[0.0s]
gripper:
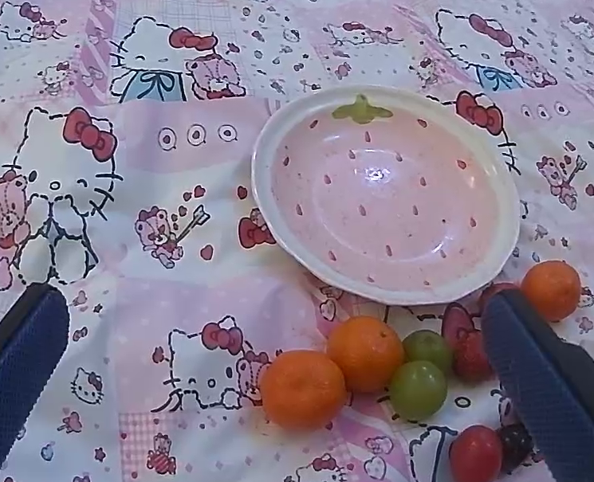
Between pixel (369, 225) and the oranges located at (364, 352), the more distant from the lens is pixel (369, 225).
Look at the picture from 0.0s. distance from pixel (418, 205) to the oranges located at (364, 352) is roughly 14.8 cm
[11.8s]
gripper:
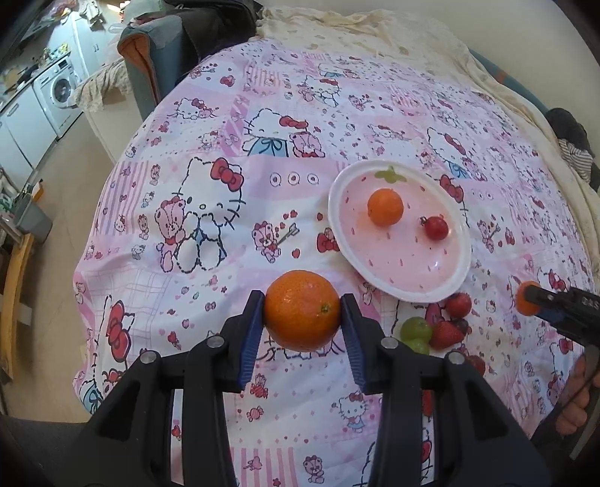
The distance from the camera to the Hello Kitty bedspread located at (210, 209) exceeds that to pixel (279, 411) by 7.4 cm.
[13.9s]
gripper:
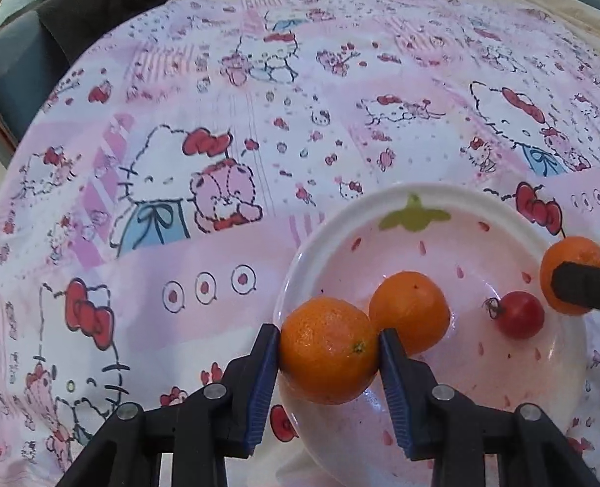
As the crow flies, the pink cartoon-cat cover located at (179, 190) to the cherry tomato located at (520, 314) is 23.0 cm.
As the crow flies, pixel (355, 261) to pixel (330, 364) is 9.0 cm.
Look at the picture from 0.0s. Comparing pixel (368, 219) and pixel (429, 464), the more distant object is pixel (368, 219).
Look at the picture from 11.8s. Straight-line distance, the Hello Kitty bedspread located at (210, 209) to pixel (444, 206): 30.5 cm.
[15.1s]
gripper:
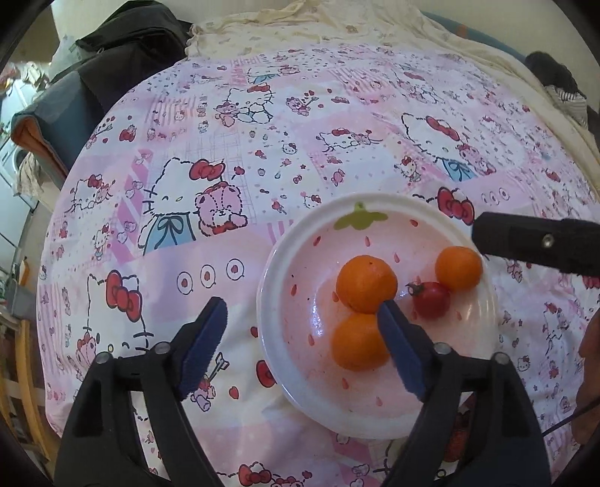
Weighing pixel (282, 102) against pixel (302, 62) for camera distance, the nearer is pixel (282, 102).
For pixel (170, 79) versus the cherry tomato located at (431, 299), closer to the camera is the cherry tomato located at (431, 299).
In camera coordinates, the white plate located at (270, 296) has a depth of 15.8 cm.
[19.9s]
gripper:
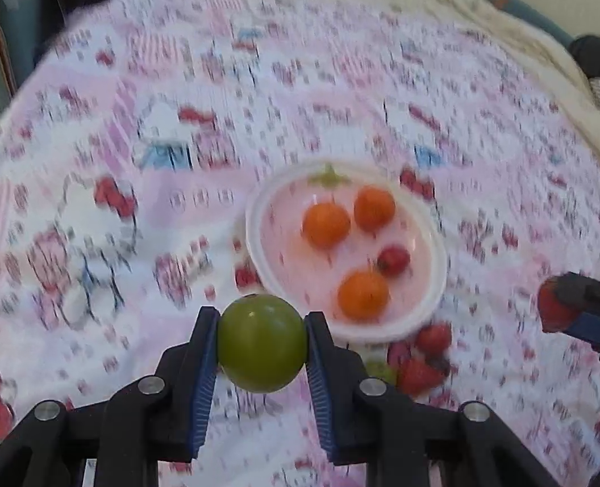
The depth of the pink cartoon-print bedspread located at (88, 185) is 26.6 cm.
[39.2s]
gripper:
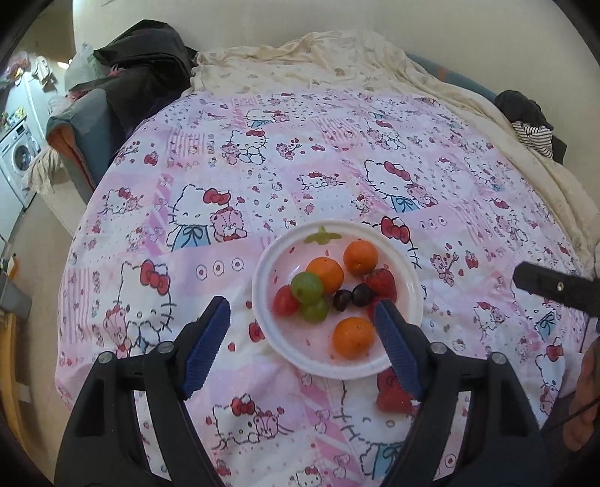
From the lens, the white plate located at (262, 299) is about 23.6 cm away.
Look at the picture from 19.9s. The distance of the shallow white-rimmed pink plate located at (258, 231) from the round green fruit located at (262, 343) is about 21.0 cm.
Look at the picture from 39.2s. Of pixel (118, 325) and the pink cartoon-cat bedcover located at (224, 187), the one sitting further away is the pink cartoon-cat bedcover located at (224, 187).
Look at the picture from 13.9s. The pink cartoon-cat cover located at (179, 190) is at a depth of 19.1 cm.
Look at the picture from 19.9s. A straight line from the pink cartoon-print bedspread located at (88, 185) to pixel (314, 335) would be 26.2 cm long.
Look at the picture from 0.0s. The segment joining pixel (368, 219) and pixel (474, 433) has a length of 17.2 cm.
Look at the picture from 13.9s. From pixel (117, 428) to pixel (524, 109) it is 39.2 cm.
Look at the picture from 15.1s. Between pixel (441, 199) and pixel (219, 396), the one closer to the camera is pixel (219, 396).
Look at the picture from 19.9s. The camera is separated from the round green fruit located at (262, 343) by 10.2 cm.
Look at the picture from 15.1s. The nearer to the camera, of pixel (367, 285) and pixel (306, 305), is pixel (367, 285).
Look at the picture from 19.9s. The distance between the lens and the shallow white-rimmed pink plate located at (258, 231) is 30.6 cm.
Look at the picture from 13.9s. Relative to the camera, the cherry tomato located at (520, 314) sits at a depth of 14.0 cm.
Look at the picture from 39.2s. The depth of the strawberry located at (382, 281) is 25.6 cm.
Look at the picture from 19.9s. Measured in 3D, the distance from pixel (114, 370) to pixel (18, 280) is 12.3 cm.
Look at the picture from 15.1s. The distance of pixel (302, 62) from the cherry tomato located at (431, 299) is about 53.3 cm.
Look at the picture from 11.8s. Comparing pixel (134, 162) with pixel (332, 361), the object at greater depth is pixel (134, 162).
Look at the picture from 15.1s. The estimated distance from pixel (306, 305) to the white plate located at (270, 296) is 3.1 cm.
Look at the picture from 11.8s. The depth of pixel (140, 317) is 15.5 cm.
